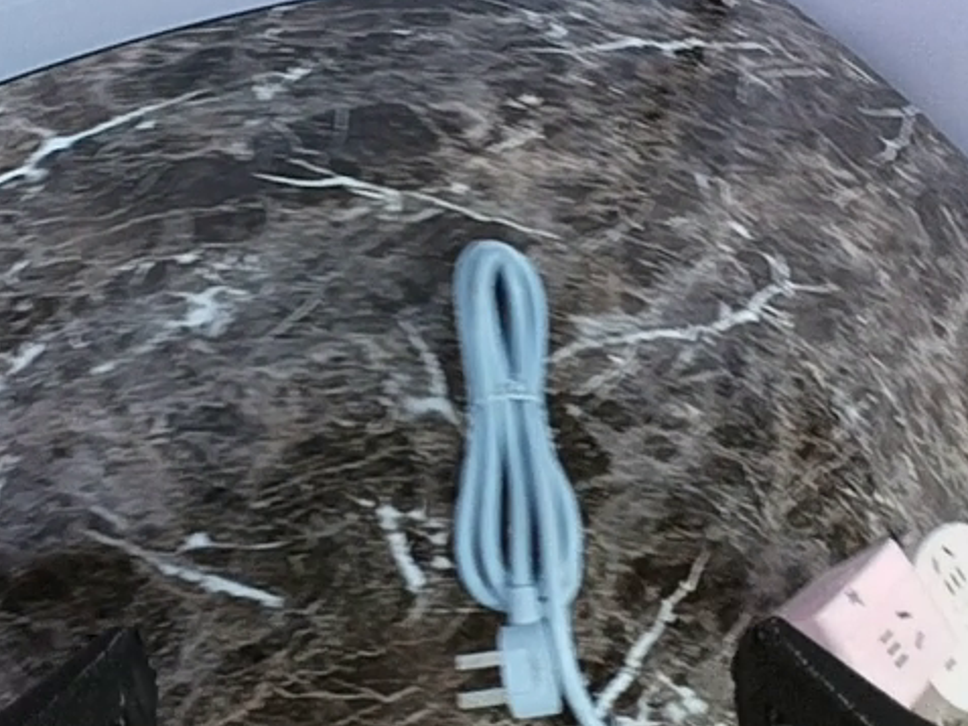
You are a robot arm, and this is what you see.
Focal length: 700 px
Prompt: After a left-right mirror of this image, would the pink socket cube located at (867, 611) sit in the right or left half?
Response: left

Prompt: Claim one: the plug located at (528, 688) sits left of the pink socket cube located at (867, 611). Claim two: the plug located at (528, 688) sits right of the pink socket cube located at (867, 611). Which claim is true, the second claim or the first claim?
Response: the first claim

